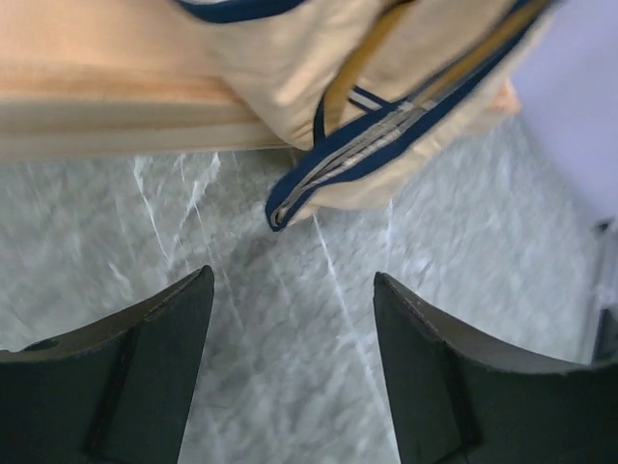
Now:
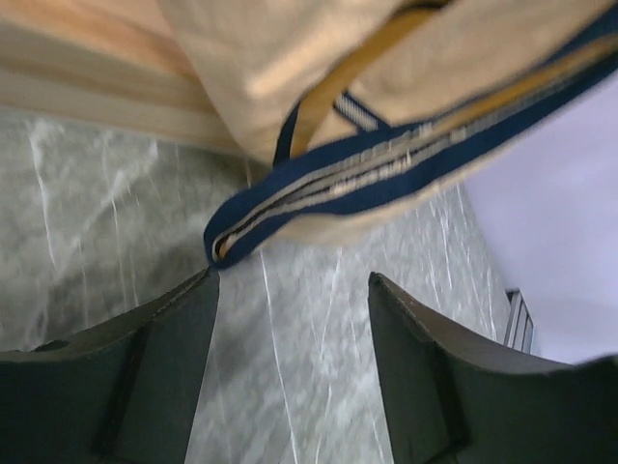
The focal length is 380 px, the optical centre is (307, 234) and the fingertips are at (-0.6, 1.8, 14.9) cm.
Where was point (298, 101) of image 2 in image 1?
[321, 97]
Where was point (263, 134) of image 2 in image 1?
[299, 129]
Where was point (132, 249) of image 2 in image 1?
[215, 237]
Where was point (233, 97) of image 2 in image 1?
[269, 108]
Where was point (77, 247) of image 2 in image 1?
[178, 242]
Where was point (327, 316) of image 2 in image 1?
[386, 269]
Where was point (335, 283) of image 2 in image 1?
[389, 240]
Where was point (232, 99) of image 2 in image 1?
[268, 110]
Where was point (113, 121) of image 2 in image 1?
[183, 146]
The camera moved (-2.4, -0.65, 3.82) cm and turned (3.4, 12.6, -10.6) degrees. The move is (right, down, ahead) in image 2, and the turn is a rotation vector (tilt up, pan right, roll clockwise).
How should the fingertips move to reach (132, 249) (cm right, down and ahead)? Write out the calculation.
Match in image 1: (215, 237)
Lens distortion: small
Without the rotation = (215, 237) rotated by (-3.4, -12.6, 10.6) degrees = (119, 234)
Parallax in y = 234 - 249 = -15 px
Pixels from centre = 234 - 234 = 0 px
Depth = (focal length * move down - pixels from centre * move ahead) / parallax = (380 * (-0.65) - 0 * 3.82) / (-15) = (-247 - 0) / (-15) = -247 / (-15) = 16.5 cm
Right of the camera = (x - centre x) * depth / focal length = (132 - 307) * 16.5 / 380 = -7.6 cm
Down from the camera = (y - centre y) * depth / focal length = (249 - 234) * 16.5 / 380 = 0.7 cm
Offset = (right, down, depth) - fingertips = (-7.6, 0.7, 16.5) - (-0.6, 1.8, 14.9) = (-7.0, -1.1, 1.6) cm
Between the fingers? no
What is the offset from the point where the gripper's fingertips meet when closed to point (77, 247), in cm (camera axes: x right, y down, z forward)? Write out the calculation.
Match in image 1: (178, 242)
Lens distortion: small, but the shift is too small to rely on once the turn is undone
Estimated depth ≈ 14.5 cm
Right of the camera = (x - centre x) * depth / focal length = (77 - 307) * 14.5 / 380 = -8.8 cm
Down from the camera = (y - centre y) * depth / focal length = (247 - 234) * 14.5 / 380 = 0.5 cm
Offset = (right, down, depth) - fingertips = (-8.8, 0.5, 14.5) - (-0.6, 1.8, 14.9) = (-8.2, -1.3, -0.4) cm
Between the fingers? no
